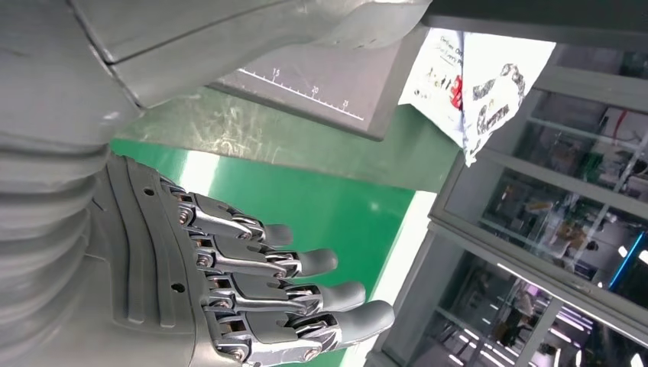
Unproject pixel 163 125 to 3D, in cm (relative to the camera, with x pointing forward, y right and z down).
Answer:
(26.4, -12.8, -4.9)

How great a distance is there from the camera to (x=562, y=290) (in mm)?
1951

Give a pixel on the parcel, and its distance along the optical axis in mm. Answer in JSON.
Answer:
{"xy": [473, 76], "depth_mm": 436}

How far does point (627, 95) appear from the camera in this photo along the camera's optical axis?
1.796 meters

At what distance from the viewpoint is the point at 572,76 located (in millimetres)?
1957

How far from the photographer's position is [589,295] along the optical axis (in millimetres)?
1900

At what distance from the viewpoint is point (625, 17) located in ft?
0.830

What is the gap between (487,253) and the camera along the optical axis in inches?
87.55

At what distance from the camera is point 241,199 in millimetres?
382

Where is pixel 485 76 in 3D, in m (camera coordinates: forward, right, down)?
(0.433, 0.215, -0.147)

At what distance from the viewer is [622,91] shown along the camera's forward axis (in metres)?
1.812
